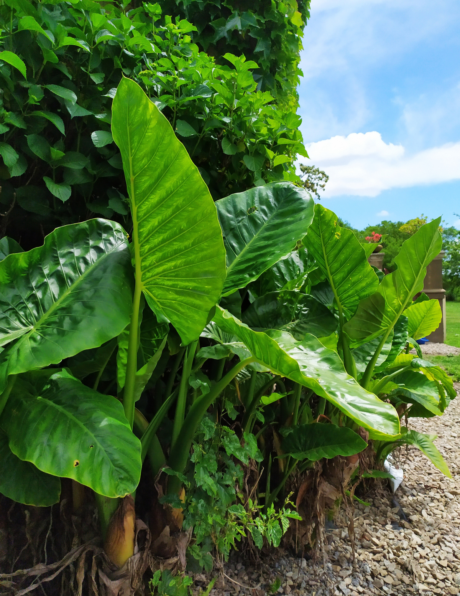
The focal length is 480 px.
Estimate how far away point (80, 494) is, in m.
1.391
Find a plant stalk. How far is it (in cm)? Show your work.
Location: (131, 357)
Opposite edges: (130, 426), (136, 268)
Size in the image = √((136 - 130)² + (426 - 268)²) = 158 px
Physical size ≈ 43.1 cm
Depth = focal length × physical size / size in the image = 480 × 43.1 / 158 = 130.9 cm
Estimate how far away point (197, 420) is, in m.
1.449
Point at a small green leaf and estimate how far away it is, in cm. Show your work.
Location: (34, 27)
Opposite edges: (20, 20), (53, 37)
Size in the image = √((53 - 20)² + (37 - 20)²) = 37 px
Physical size ≈ 11.9 cm
Depth = focal length × physical size / size in the image = 480 × 11.9 / 37 = 154.4 cm
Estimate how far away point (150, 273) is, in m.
1.232
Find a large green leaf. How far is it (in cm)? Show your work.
Location: (167, 215)
Opposite edges: (131, 81), (197, 335)
Size in the image = √((197 - 131)² + (335 - 81)²) = 262 px
Physical size ≈ 63.8 cm
Depth = focal length × physical size / size in the image = 480 × 63.8 / 262 = 116.9 cm
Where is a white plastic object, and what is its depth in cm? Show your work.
Location: (395, 474)
Opposite edges: (387, 458), (397, 489)
Size in the image = √((397 - 387)² + (489 - 458)²) = 33 px
Physical size ≈ 17.8 cm
Depth = focal length × physical size / size in the image = 480 × 17.8 / 33 = 258.9 cm
